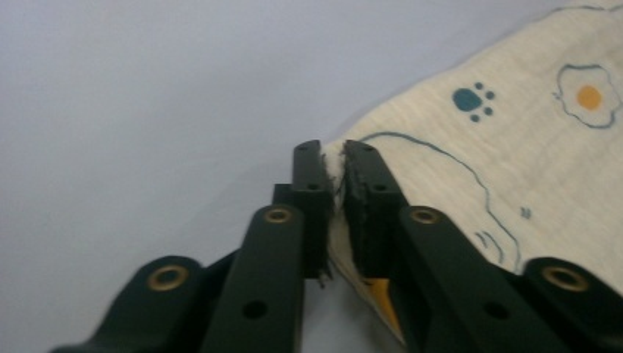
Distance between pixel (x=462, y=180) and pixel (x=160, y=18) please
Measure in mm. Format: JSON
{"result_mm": 150}

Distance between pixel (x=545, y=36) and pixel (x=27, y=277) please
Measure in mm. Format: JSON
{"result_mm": 242}

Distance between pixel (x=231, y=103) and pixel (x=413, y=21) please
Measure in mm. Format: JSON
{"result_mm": 102}

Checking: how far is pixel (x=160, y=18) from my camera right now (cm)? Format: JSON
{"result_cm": 14.8}

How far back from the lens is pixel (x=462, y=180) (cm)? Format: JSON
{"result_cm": 11.7}

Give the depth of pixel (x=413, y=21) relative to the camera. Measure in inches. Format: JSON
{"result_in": 6.4}

